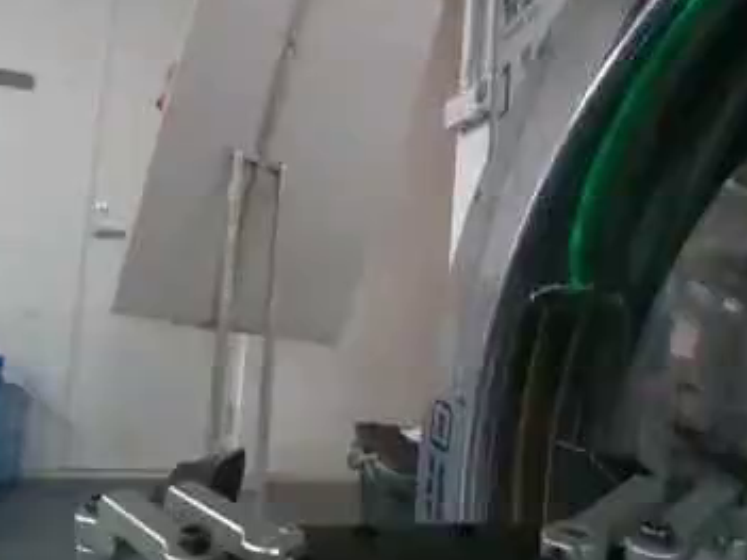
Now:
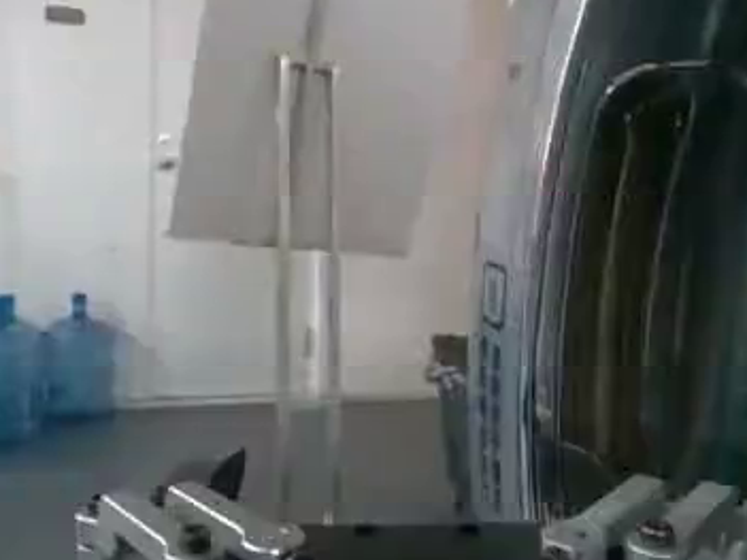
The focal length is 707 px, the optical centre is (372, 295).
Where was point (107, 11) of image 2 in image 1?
[58, 81]
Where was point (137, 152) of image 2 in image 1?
[72, 218]
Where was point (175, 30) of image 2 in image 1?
[123, 105]
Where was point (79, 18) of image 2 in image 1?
[29, 83]
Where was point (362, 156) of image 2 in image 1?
[303, 248]
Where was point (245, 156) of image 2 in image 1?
[193, 241]
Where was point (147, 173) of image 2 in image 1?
[80, 240]
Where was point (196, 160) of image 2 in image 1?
[146, 242]
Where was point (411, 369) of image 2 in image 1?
[334, 454]
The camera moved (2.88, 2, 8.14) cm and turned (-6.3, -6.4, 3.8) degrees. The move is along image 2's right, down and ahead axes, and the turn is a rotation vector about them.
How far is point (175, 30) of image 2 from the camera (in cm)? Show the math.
Match in image 1: (123, 105)
Lens distortion: small
Without the rotation = (123, 105) rotated by (6.3, 6.4, -3.8) degrees = (187, 41)
Disparity in x = 187 - 175 = 12 px
Pixels from centre = 187 - 372 = -185 px
Depth = (focal length * move right - pixels from centre * move ahead) / disparity = (707 * 2.88 - (-185) * 8.14) / 12 = (2036.16 - (-1505.9)) / 12 = 3542.06 / 12 = 295.2 cm
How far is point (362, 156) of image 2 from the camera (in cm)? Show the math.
Match in image 1: (303, 248)
Lens distortion: small
Without the rotation = (303, 248) rotated by (6.3, 6.4, -3.8) degrees = (376, 172)
Disparity in y = 172 - 156 = 16 px
Pixels from centre = 172 - 295 = -123 px
Depth = (focal length * move down - pixels from centre * move ahead) / disparity = (707 * 2 - (-123) * 8.14) / 16 = (1414 - (-1001.22)) / 16 = 2415.22 / 16 = 151.0 cm
